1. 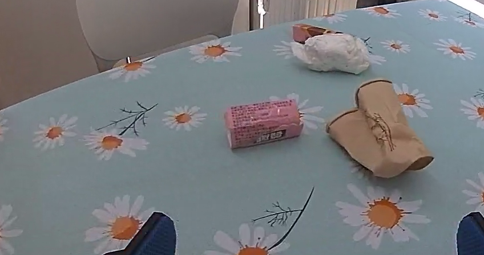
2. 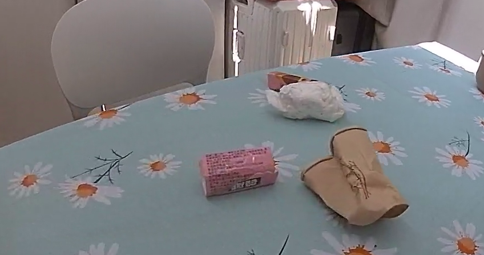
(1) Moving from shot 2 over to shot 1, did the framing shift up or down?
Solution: Down.
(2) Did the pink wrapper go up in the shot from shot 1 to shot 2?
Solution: No.
